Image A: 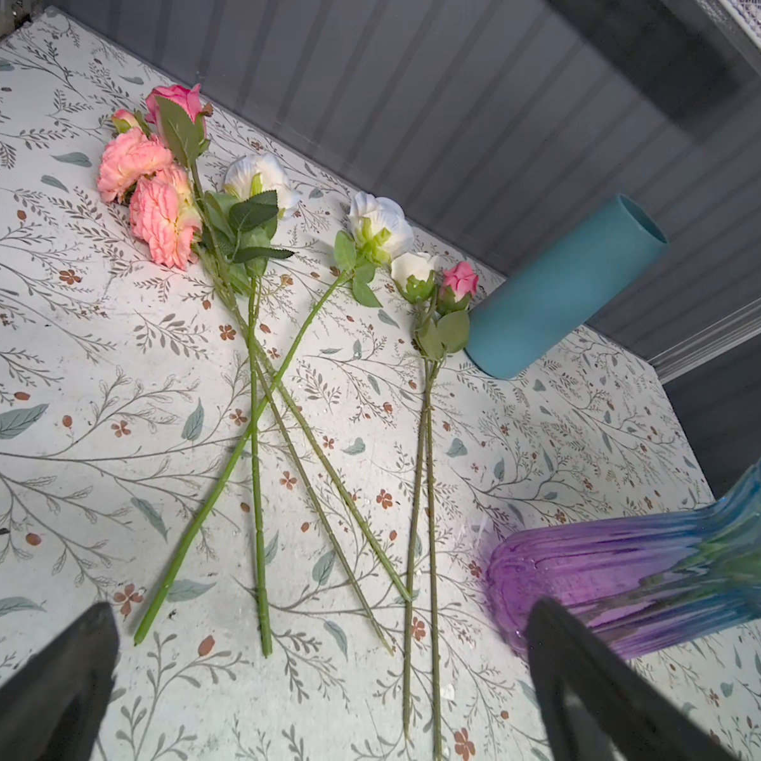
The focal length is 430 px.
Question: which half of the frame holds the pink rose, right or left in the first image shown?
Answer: left

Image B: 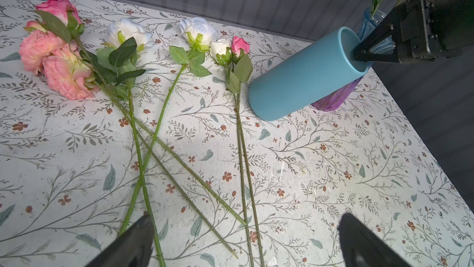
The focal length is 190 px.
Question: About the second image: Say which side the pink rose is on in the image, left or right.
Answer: left

